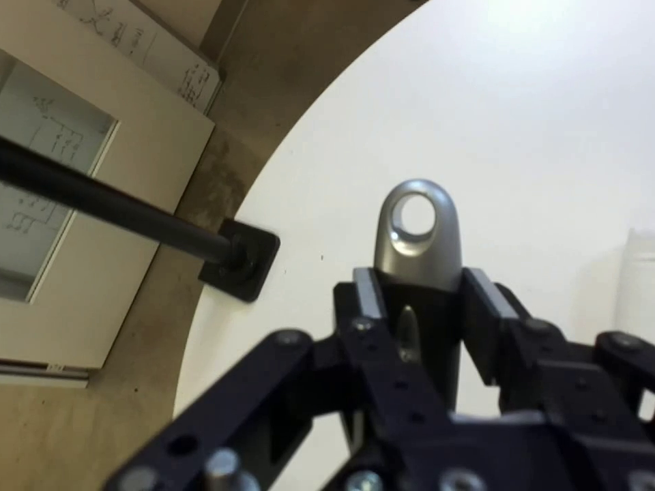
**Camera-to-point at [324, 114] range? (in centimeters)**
53.5

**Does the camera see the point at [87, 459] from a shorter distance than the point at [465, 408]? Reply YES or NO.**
NO

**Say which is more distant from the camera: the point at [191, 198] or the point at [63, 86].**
point at [191, 198]

